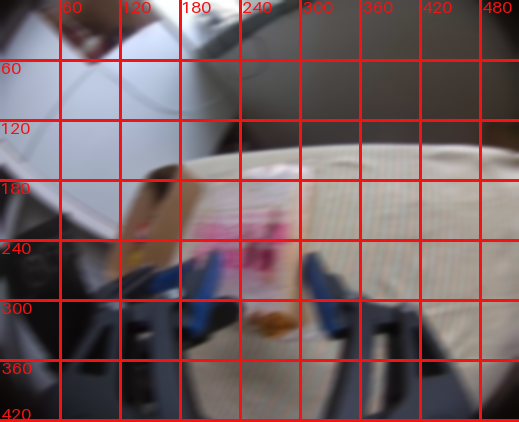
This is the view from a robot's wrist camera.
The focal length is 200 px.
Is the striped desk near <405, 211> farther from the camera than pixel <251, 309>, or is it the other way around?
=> The striped desk near <405, 211>.
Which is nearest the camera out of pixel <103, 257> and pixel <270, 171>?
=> Pixel <270, 171>.
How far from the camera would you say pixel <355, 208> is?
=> Around 19.5 centimetres.
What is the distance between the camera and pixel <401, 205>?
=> Around 16.6 centimetres.
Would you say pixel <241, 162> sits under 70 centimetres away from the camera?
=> Yes.
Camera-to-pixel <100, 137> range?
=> Around 37.1 centimetres.
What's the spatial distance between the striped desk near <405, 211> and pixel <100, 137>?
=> Around 62.4 centimetres.
